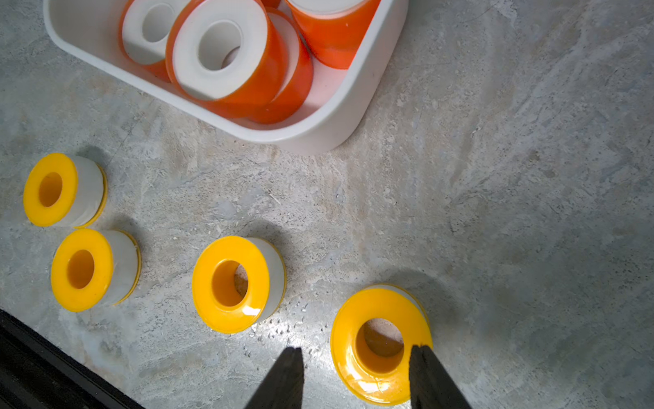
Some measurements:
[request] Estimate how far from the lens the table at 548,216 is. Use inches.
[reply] That's 6.0 inches.
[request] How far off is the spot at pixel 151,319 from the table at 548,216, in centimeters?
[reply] The distance is about 28.8 centimeters.
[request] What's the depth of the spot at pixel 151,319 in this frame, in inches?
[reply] The spot at pixel 151,319 sits about 9.0 inches away.
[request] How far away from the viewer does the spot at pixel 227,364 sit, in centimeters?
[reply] Looks like 20.4 centimeters.
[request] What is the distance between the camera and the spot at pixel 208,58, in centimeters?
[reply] 18.5 centimeters or so.
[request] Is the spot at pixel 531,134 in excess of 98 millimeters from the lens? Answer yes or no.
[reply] Yes
